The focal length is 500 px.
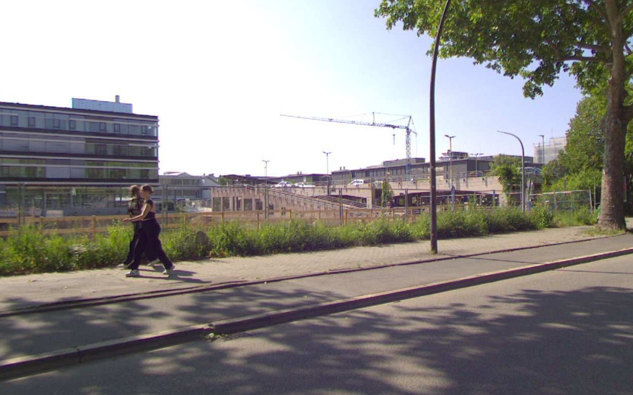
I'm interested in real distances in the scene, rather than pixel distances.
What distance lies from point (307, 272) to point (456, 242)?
311 inches

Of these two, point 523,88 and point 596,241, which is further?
point 523,88

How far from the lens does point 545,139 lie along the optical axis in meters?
50.0

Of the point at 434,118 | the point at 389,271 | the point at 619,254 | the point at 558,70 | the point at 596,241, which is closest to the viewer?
the point at 389,271

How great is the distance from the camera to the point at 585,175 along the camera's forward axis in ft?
149

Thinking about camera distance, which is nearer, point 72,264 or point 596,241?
point 72,264

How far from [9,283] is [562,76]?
73.3ft

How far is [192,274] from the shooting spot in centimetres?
974

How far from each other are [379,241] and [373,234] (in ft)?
0.98

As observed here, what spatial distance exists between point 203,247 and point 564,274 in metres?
8.42

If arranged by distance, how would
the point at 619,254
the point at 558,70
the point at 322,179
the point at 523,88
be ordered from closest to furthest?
the point at 619,254 → the point at 558,70 → the point at 523,88 → the point at 322,179

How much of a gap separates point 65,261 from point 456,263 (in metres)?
8.45

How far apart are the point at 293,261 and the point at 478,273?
4.10 meters

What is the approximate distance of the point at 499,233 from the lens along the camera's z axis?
20061 mm

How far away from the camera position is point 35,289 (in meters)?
8.09

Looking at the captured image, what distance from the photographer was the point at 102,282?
873 centimetres

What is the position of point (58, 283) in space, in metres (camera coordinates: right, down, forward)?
(-4.42, 1.41, 8.72)

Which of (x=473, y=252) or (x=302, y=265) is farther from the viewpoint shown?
(x=473, y=252)

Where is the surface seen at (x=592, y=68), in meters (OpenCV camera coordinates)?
(16.05, -7.23, 29.02)

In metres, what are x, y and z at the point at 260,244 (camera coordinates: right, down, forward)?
(-1.50, 1.21, 13.68)

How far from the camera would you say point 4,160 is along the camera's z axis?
79.8m

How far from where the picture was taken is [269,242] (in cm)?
1388

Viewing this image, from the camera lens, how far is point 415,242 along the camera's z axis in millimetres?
16120
